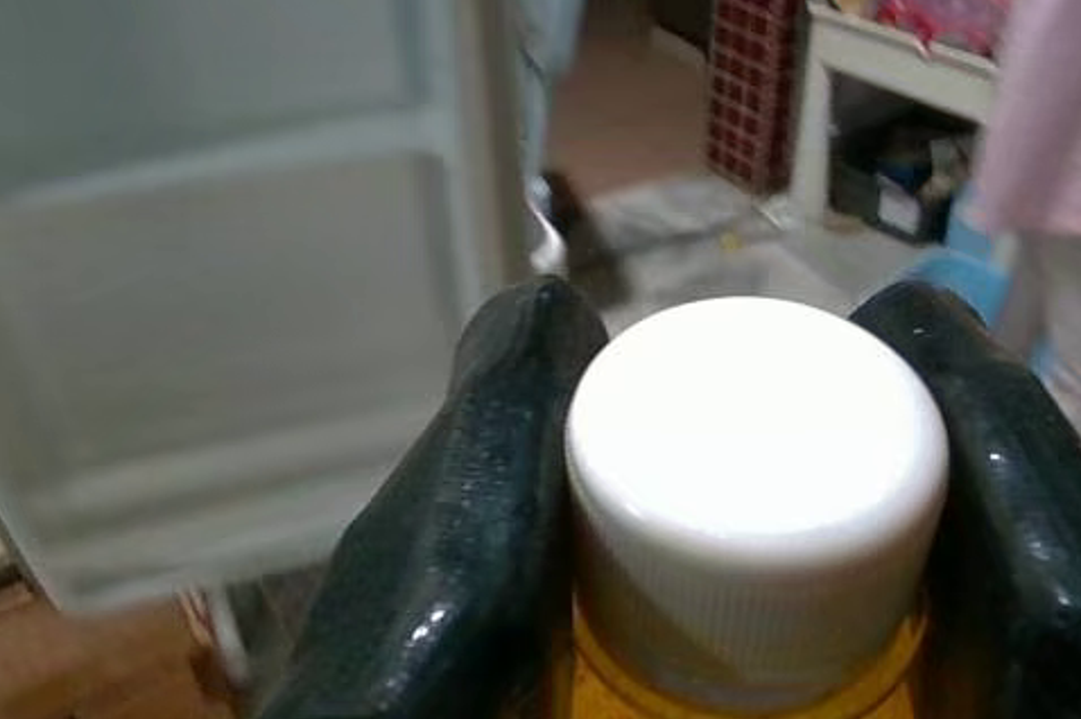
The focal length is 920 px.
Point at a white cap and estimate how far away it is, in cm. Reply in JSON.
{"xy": [758, 448], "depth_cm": 6.5}
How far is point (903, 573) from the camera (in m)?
0.063
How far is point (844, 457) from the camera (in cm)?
6.4
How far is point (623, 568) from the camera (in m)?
0.063
